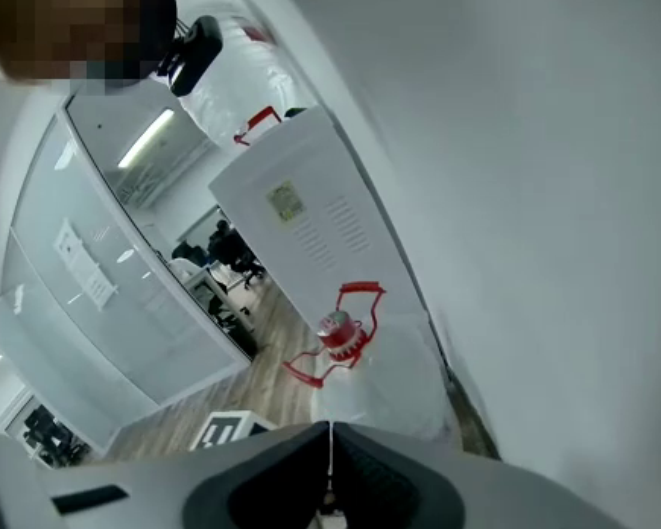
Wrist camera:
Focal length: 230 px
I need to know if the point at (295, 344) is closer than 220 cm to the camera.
yes

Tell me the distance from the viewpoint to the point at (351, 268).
~50.2 cm

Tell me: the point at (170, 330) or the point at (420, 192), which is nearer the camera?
the point at (420, 192)

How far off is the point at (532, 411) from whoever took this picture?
~15.0 cm

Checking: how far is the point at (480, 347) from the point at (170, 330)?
~181.9 cm

